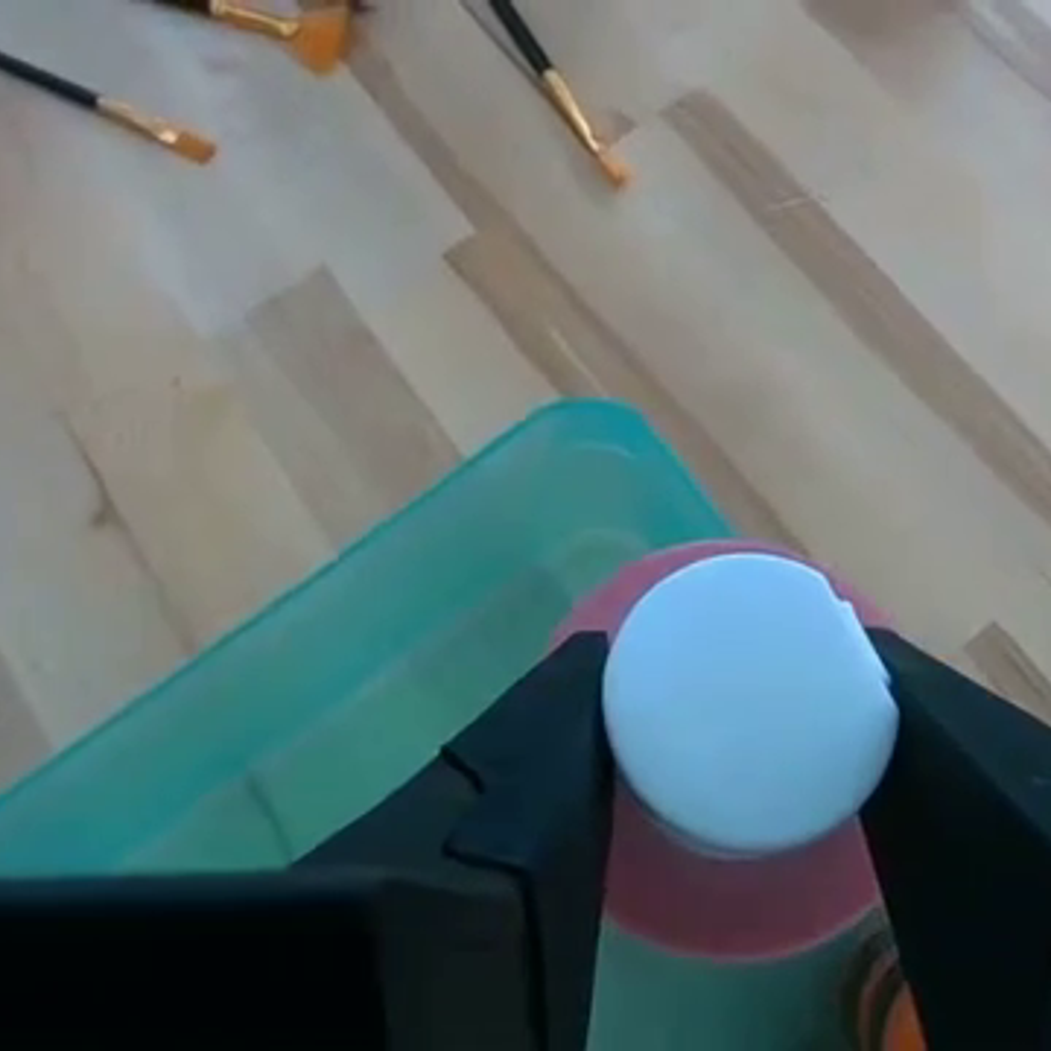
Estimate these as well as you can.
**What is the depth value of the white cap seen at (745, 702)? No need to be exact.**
Approx. 9 cm.

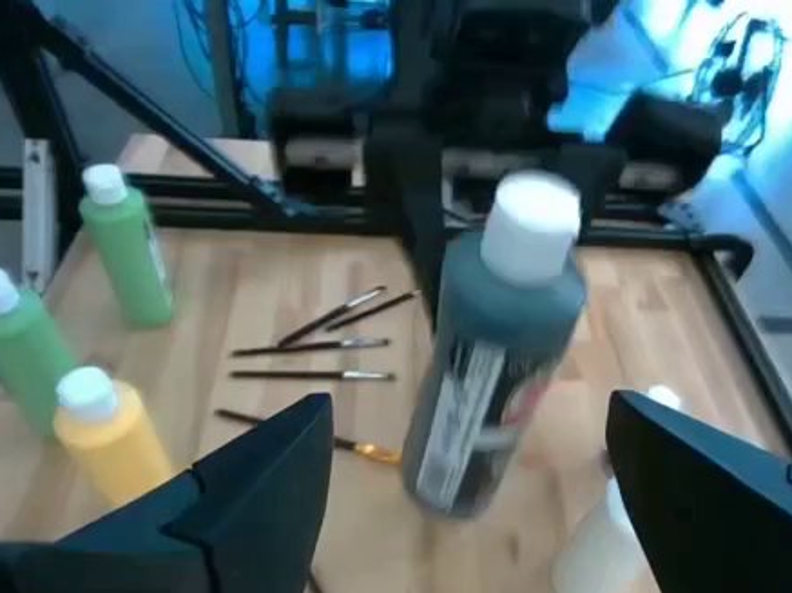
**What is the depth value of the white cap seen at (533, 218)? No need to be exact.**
Approx. 17 cm.

